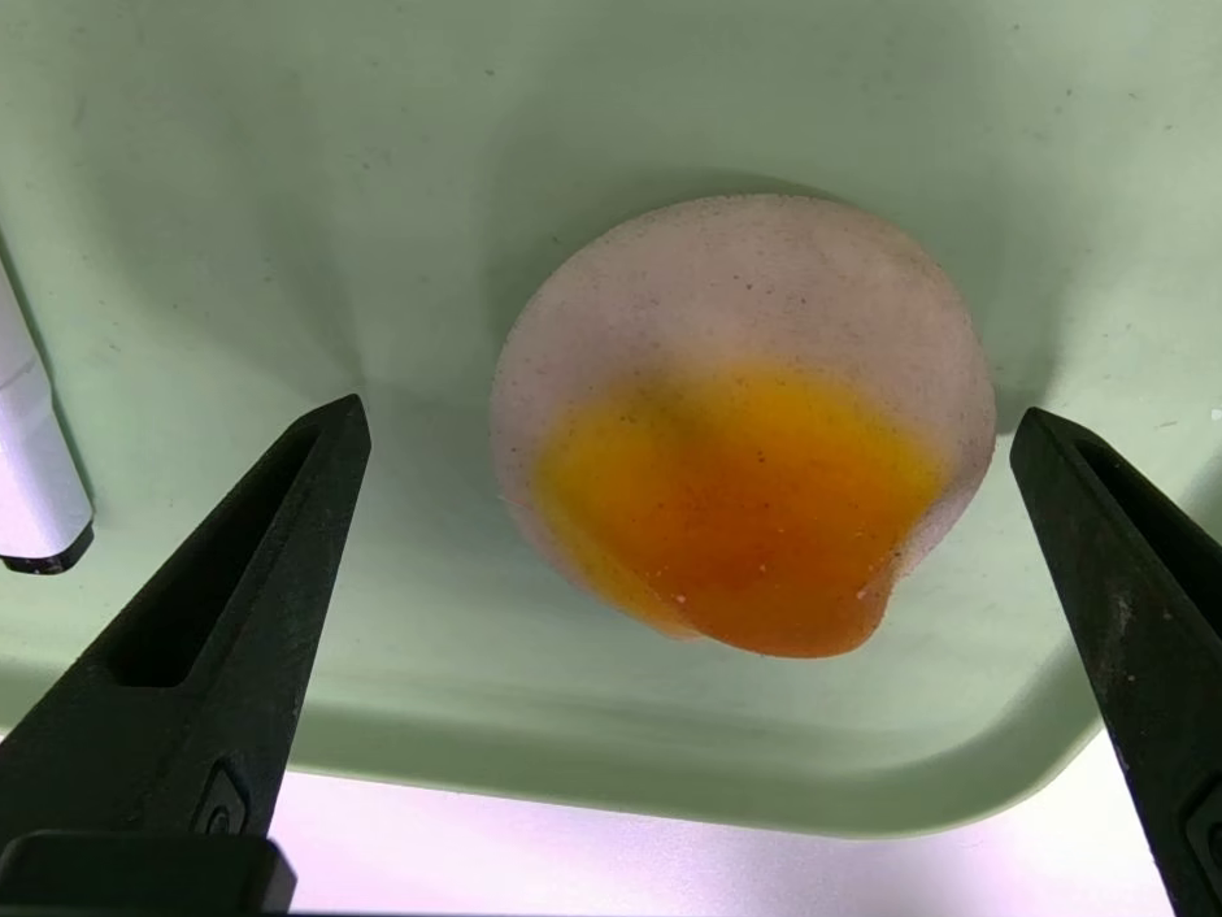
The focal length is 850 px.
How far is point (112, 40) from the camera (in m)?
0.097
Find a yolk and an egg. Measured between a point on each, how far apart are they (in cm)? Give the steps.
Yolk: at (739, 489), depth ≈ 9.4 cm
Egg: at (744, 411), depth ≈ 9.2 cm
Difference in the image plane ≈ 0.9 cm
Depth difference = 9.4 - 9.2 = 0.2 cm
Straight-line distance = √(difference in the image plane² + depth difference²) = √(0.9² + 0.2²) = 0.9 cm
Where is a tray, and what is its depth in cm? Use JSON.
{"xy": [294, 179], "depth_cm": 10.7}
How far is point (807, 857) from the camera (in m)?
0.214
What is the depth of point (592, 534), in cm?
10.6
